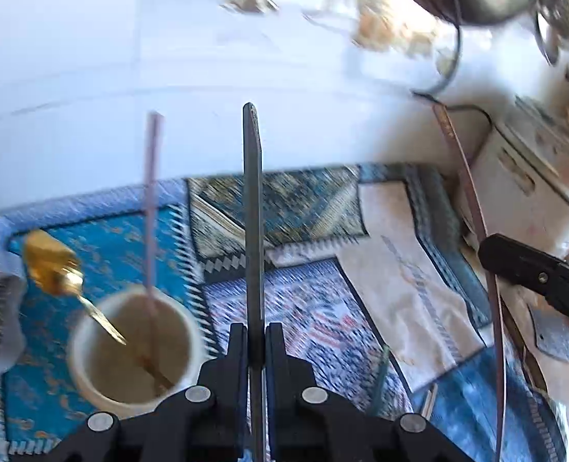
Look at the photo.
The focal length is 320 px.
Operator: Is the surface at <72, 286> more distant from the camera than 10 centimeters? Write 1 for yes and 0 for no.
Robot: 1
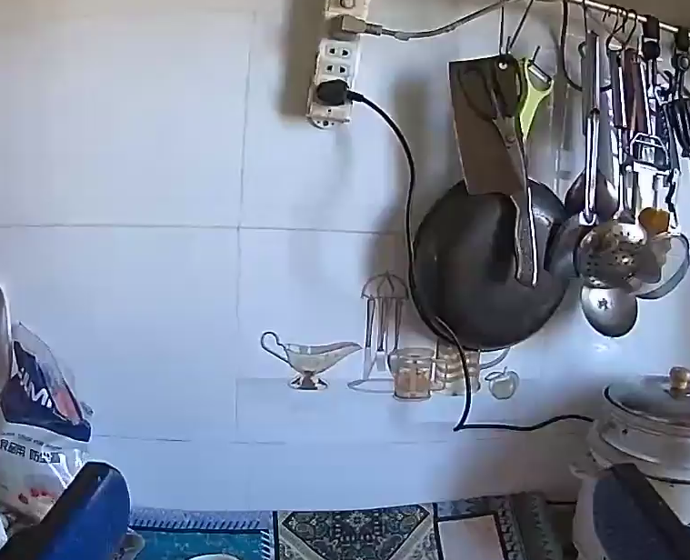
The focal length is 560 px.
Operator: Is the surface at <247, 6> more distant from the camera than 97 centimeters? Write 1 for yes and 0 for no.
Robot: 0
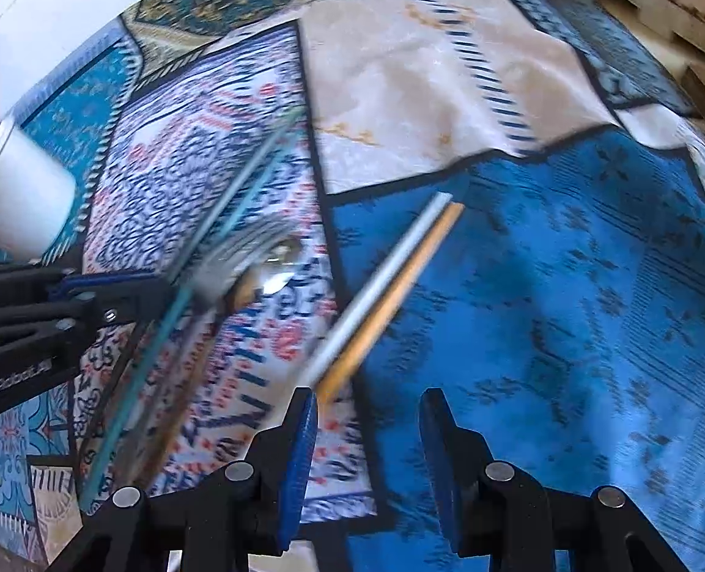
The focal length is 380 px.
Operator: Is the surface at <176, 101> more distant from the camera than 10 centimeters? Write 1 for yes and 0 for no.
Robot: 1
